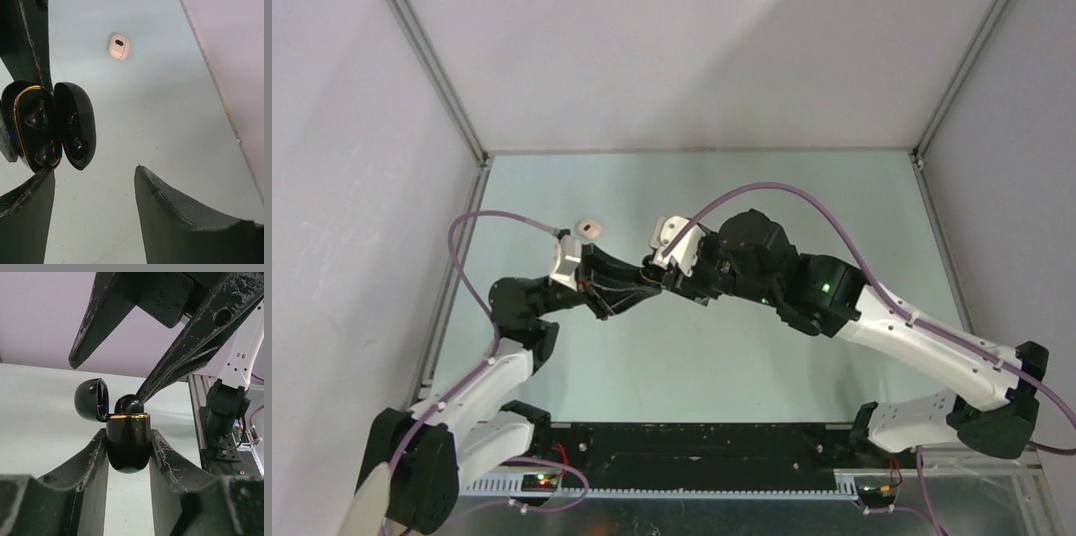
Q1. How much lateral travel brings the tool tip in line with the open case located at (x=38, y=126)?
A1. 2.9 centimeters left

